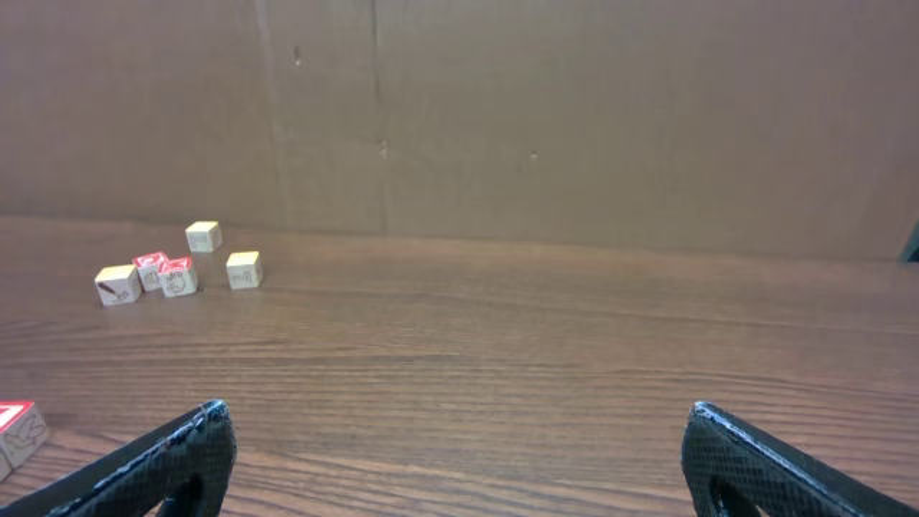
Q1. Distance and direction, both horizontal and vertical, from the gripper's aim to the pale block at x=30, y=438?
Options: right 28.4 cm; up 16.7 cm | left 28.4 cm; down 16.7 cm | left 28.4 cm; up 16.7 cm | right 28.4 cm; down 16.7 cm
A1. left 28.4 cm; down 16.7 cm

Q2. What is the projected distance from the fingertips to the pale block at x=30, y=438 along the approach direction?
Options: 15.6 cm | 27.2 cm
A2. 15.6 cm

